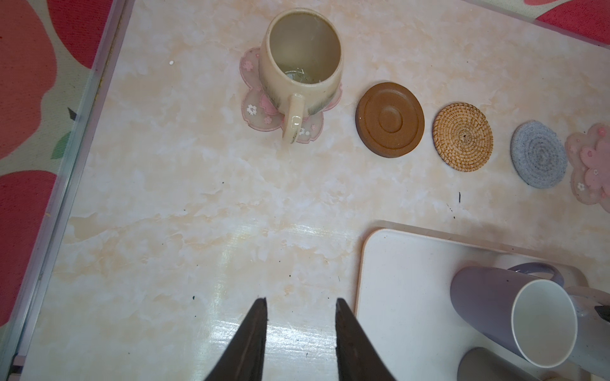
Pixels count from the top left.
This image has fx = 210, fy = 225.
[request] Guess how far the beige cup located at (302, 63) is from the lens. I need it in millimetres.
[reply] 293 mm
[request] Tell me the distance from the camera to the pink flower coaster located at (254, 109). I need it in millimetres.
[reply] 306 mm
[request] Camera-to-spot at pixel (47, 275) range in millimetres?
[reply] 249 mm
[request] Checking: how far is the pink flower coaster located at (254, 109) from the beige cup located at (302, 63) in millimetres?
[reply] 88 mm
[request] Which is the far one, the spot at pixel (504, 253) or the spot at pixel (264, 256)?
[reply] the spot at pixel (504, 253)
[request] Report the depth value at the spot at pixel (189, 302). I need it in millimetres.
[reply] 267 mm
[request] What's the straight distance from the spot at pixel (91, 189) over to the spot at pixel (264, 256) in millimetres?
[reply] 230 mm
